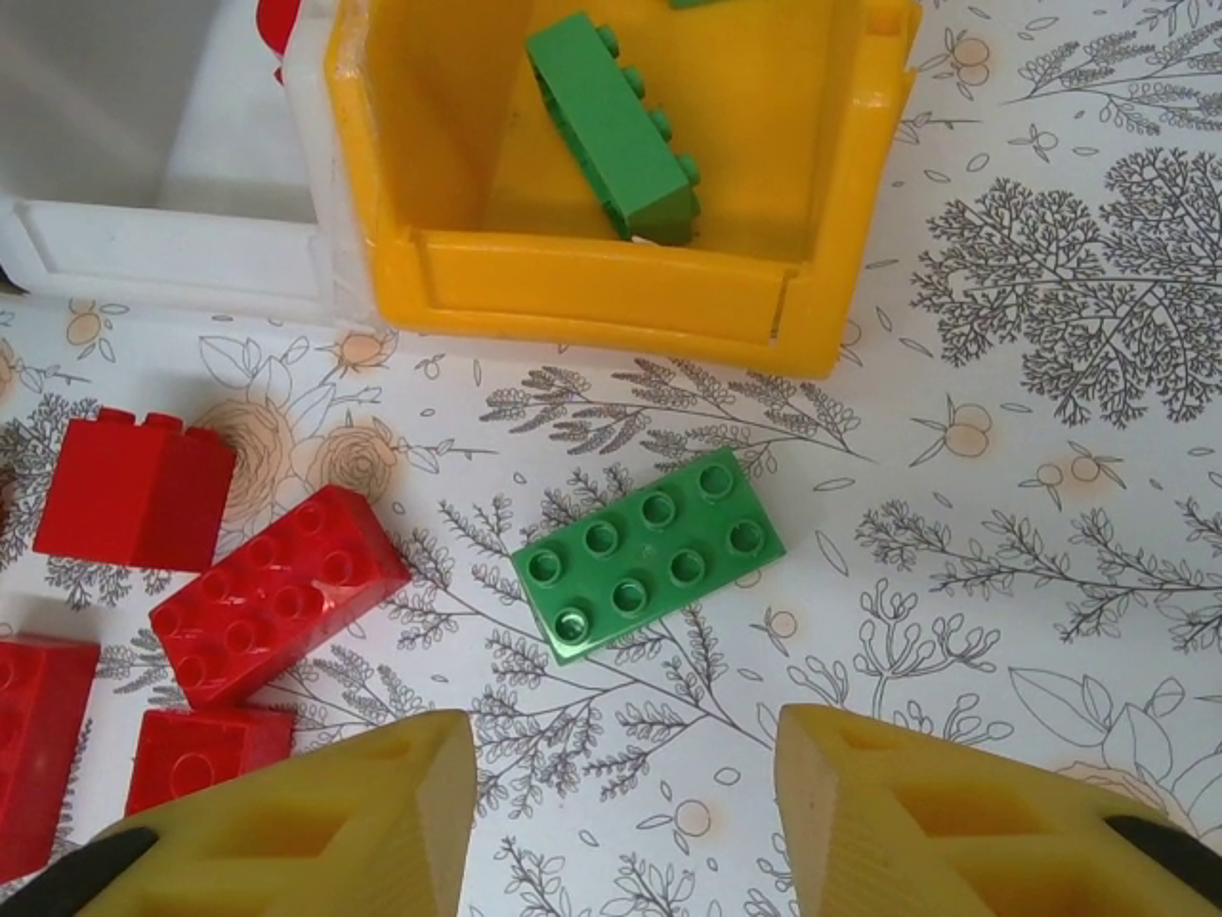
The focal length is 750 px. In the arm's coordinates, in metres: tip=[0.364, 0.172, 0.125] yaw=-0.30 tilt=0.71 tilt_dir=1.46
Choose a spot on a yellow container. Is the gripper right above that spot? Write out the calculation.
Yellow container: pixel (613, 304)
Spot straight below the gripper: (688, 695)
Offset right in the picture ≈ -0.012 m
Offset up in the picture ≈ 0.095 m
Picture right, in the arm's axes = (cos(yaw), sin(yaw)) = (cos(-0.30), sin(-0.30)) = (0.955, -0.296)
Picture up, in the arm's axes = (-sin(yaw), cos(yaw)) = (0.296, 0.955)
Move = offset right × picture right + offset up × picture up = -0.012 × (0.955, -0.296) + 0.095 × (0.296, 0.955) = (0.017, 0.094) m
Goal = tip + move = (0.364, 0.172) + (0.017, 0.094) = (0.381, 0.266) m
Length of the move = √(0.017² + 0.094²) = 0.096 m
Lined up (within 0.02 m)? 0.096 ≥ 0.02, so no
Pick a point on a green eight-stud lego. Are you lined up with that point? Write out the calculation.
Green eight-stud lego: pixel (650, 556)
Spot straight below the gripper: (688, 695)
Offset right in the picture ≈ -0.007 m
Offset up in the picture ≈ 0.035 m
Picture right, in the arm's axes = (cos(yaw), sin(yaw)) = (cos(-0.30), sin(-0.30)) = (0.955, -0.296)
Picture up, in the arm's axes = (-sin(yaw), cos(yaw)) = (0.296, 0.955)
Move = offset right × picture right + offset up × picture up = -0.007 × (0.955, -0.296) + 0.035 × (0.296, 0.955) = (0.004, 0.035) m
Goal = tip + move = (0.364, 0.172) + (0.004, 0.035) = (0.368, 0.207) m
Length of the move = √(0.004² + 0.035²) = 0.035 m
Lined up (within 0.02 m)? 0.035 ≥ 0.02, so no
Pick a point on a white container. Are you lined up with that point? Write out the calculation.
White container: pixel (153, 270)
Spot straight below the gripper: (688, 695)
Offset right in the picture ≈ -0.142 m
Offset up in the picture ≈ 0.118 m
Picture right, in the arm's axes = (cos(yaw), sin(yaw)) = (cos(-0.30), sin(-0.30)) = (0.955, -0.296)
Picture up, in the arm's axes = (-sin(yaw), cos(yaw)) = (0.296, 0.955)
Move = offset right × picture right + offset up × picture up = -0.142 × (0.955, -0.296) + 0.118 × (0.296, 0.955) = (-0.101, 0.155) m
Goal = tip + move = (0.364, 0.172) + (-0.101, 0.155) = (0.263, 0.327) m
Length of the move = √((-0.101)² + 0.155²) = 0.185 m
Lined up (within 0.02 m)? 0.185 ≥ 0.02, so no
